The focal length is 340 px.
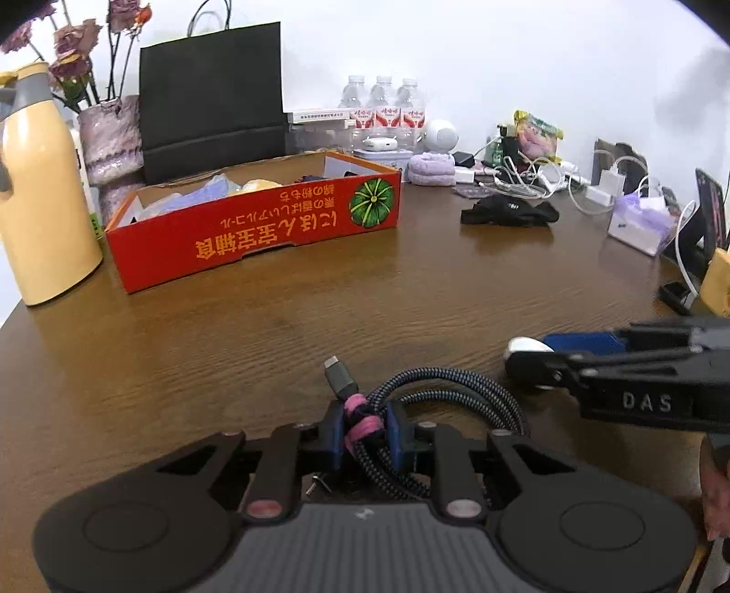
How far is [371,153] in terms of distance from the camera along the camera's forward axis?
56.1cm

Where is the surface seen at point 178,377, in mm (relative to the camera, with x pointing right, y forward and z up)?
(-124, 197, -32)

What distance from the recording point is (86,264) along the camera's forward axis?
1.043 feet

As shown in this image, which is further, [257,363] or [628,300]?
[628,300]

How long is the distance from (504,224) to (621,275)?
0.583 ft

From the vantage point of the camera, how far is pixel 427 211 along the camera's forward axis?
0.461 m

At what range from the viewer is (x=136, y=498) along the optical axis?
0.176ft

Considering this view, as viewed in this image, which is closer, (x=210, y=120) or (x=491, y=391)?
(x=491, y=391)

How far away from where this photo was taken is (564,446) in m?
0.156

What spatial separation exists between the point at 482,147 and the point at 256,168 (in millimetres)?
597

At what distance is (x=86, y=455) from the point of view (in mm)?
141

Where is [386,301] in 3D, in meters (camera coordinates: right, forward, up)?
(0.016, 0.268, 0.022)

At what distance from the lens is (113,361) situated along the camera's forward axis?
207 millimetres

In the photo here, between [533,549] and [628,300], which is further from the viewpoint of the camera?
[628,300]

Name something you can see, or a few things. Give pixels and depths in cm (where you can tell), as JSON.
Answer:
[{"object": "tissue pack", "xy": [638, 223], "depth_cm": 39.7}, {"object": "coiled braided cable", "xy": [476, 382]}, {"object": "red cardboard box", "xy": [255, 232], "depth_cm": 31.9}, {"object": "brown table", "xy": [319, 310], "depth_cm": 25.8}]

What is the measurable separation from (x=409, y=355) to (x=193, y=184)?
1.416 ft

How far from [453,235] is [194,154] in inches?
17.31

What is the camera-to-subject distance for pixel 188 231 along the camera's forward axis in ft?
0.922
